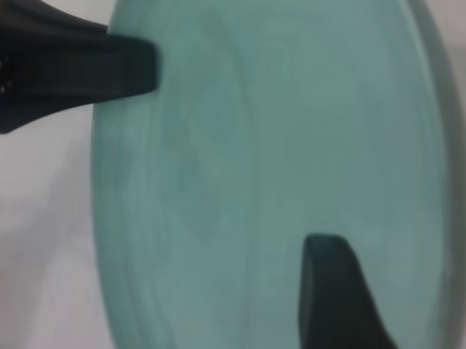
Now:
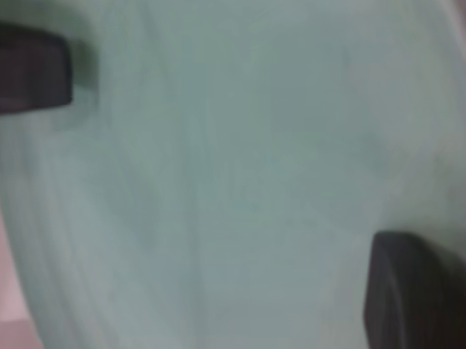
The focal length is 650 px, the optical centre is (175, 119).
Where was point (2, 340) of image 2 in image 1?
out of view
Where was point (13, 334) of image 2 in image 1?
out of view
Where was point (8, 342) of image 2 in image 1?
out of view
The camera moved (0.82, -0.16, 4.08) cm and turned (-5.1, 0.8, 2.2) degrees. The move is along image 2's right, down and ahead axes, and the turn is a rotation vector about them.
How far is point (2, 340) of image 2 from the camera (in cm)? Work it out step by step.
In image 1: out of view, so can't triangulate
Depth by eye ≈ 108.2 cm
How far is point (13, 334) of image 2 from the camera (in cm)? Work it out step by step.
In image 1: out of view, so can't triangulate
Depth by eye ≈ 106.6 cm
